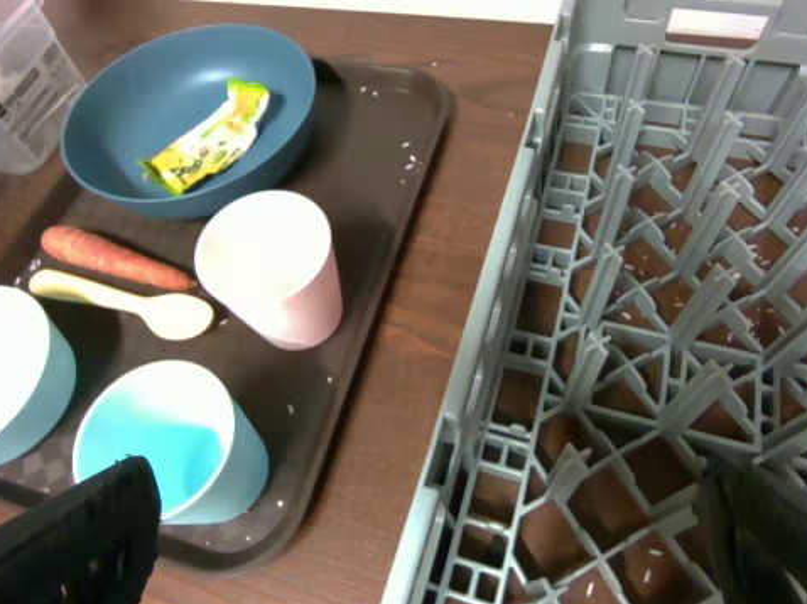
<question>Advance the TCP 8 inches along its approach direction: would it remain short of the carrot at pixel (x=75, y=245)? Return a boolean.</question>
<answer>true</answer>
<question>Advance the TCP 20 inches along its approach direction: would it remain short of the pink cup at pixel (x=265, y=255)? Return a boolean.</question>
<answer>false</answer>
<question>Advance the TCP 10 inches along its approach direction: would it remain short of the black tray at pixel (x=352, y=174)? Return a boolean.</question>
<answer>true</answer>
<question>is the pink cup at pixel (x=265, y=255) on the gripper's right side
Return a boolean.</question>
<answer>false</answer>
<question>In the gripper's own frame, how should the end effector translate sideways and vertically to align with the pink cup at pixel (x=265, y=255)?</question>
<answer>3.8 inches left / 1.8 inches down</answer>
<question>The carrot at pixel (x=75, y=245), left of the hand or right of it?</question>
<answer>left</answer>
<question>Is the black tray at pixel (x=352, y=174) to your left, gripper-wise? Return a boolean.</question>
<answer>true</answer>
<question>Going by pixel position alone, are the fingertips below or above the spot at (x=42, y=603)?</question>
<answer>above</answer>
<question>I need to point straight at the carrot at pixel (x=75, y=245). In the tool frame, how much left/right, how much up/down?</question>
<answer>9.8 inches left / 2.2 inches down</answer>
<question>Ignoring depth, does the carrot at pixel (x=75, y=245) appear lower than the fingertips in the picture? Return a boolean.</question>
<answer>false</answer>
